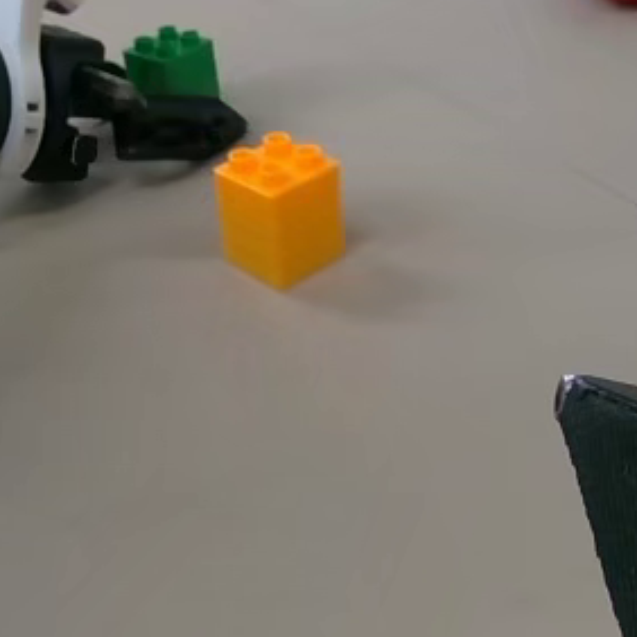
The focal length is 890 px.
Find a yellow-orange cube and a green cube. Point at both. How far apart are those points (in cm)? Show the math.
Yellow-orange cube: at (278, 193), depth ≈ 29.9 cm
Green cube: at (168, 64), depth ≈ 40.8 cm
Gap across the image ≈ 8.4 cm
Depth gap = 40.8 - 29.9 = 10.9 cm
Straight-line distance = √(gap across the image² + depth gap²) = √(8.4² + 10.9²) = 13.8 cm
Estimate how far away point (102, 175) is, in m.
0.390
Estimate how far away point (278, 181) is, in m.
0.301
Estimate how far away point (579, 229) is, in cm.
31.6
